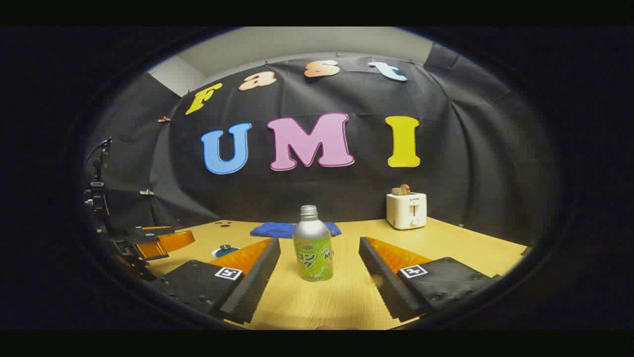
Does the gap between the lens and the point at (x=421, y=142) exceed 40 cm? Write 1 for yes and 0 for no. 1
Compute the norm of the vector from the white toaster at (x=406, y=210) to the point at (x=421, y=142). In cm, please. 42.2
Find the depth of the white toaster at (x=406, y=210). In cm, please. 52.1
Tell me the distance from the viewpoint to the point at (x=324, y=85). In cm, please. 66.0
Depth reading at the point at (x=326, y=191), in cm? 72.3
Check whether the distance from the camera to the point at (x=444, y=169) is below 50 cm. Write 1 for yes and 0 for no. 0
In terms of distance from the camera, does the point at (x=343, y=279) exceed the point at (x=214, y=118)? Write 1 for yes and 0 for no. 0
